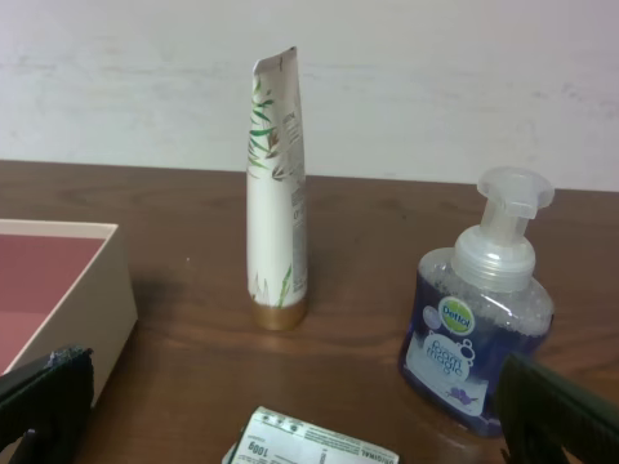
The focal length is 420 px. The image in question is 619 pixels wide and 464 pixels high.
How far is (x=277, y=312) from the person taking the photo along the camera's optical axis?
33.2 centimetres

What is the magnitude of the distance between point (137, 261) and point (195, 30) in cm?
30.5

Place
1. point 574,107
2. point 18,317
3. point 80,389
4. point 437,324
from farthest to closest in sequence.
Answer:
point 574,107 → point 18,317 → point 437,324 → point 80,389

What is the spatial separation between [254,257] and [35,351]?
152 mm

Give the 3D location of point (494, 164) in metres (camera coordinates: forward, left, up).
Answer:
(0.596, -0.258, 0.095)

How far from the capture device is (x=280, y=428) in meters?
0.233

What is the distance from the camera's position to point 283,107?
10.24 inches

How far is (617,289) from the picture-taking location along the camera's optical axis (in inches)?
16.25

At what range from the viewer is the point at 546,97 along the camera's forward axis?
1.798ft

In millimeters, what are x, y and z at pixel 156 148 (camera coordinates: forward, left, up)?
(602, 224, 122)

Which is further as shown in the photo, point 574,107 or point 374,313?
point 574,107

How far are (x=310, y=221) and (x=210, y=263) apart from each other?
0.452ft

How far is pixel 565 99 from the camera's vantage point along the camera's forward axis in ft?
1.802

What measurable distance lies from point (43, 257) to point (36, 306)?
0.193 feet

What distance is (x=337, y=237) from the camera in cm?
46.8

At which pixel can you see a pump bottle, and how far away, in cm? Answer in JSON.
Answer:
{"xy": [476, 321], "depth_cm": 23.4}

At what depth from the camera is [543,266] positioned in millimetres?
441

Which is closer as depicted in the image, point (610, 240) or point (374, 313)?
point (374, 313)
